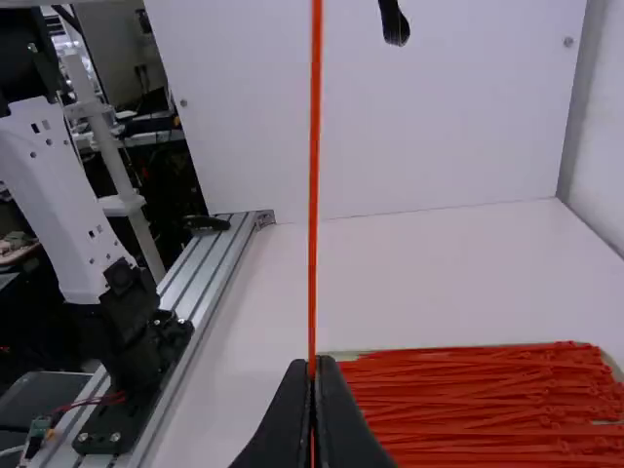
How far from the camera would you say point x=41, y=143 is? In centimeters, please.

32.7cm

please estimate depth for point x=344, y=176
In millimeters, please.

823mm

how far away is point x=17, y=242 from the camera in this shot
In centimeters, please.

136.3cm

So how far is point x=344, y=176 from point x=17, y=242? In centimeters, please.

126.5cm

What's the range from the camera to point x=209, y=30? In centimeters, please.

70.8cm

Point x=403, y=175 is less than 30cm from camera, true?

No

